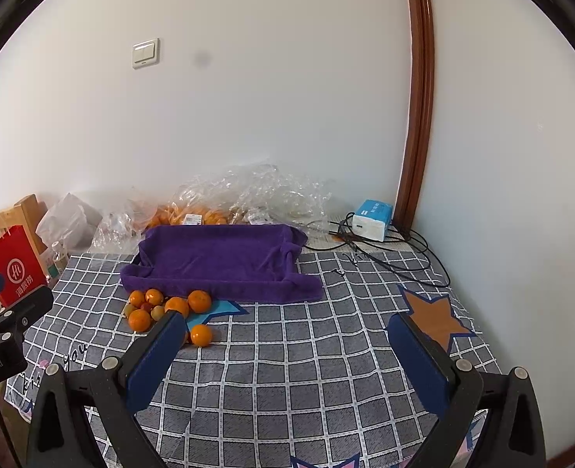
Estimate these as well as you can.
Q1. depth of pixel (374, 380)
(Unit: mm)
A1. Approx. 262 millimeters

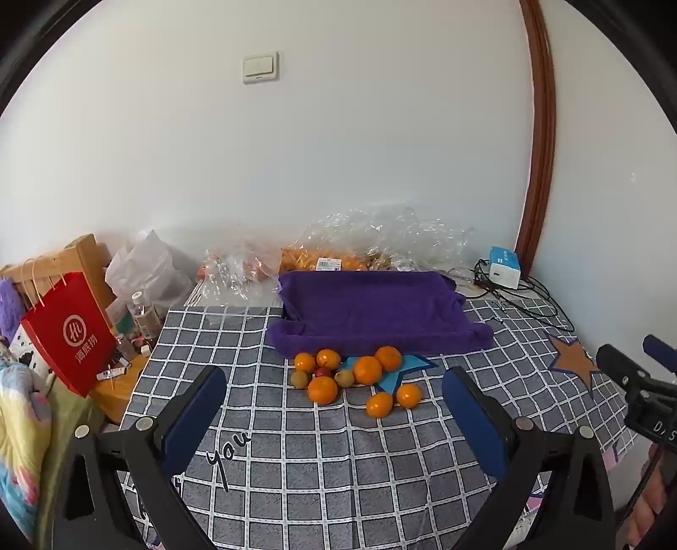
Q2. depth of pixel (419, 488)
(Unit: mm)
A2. Approx. 221 millimeters

